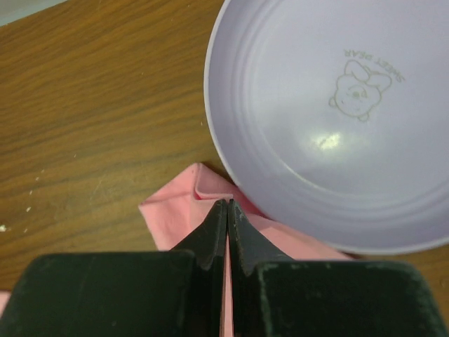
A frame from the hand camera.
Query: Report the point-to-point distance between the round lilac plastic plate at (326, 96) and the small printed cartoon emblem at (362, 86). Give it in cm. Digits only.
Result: 2.3
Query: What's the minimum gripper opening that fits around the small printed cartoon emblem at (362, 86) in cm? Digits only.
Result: 3.0
